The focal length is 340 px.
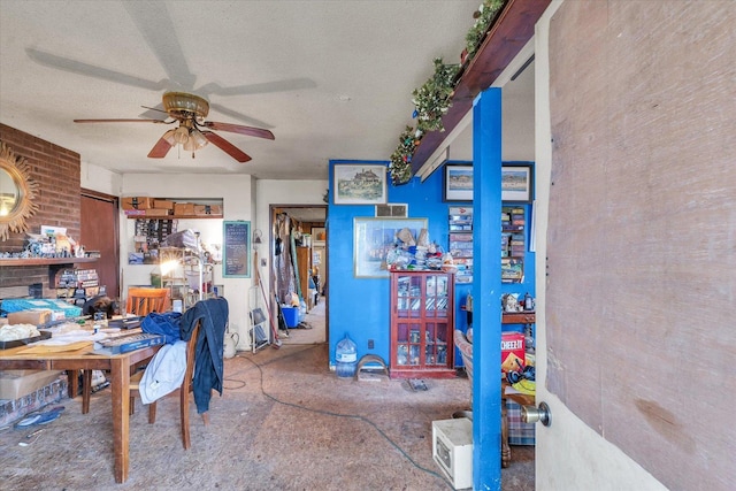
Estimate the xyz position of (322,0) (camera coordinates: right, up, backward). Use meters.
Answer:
(-0.21, 1.12, -1.54)

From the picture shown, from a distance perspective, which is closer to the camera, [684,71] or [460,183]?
[684,71]

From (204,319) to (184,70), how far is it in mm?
1677

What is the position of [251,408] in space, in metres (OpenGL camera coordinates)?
(-1.05, -1.47, -3.05)

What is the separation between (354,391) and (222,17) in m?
3.21

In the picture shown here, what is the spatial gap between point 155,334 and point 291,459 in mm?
1310

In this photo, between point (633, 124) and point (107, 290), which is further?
point (107, 290)

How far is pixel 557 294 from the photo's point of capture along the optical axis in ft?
3.15

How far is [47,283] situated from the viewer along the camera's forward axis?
3.49 meters

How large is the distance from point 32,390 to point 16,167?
2.00 meters

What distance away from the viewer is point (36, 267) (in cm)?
337

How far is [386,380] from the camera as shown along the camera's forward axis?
12.4ft

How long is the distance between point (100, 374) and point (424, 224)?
12.8ft

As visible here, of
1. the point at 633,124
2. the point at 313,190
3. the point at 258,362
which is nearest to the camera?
the point at 633,124

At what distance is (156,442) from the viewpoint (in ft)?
8.30

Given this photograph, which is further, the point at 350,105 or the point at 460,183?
the point at 460,183

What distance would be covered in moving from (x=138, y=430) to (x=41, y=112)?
2.65 metres

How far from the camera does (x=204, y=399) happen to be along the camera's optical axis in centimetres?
258

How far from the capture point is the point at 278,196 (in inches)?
204

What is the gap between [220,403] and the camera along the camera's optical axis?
10.4 feet

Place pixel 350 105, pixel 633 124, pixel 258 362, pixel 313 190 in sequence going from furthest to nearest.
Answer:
pixel 313 190 > pixel 258 362 > pixel 350 105 > pixel 633 124

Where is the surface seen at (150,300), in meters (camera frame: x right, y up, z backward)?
(-2.30, -0.58, -3.57)

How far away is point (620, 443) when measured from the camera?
2.37 ft
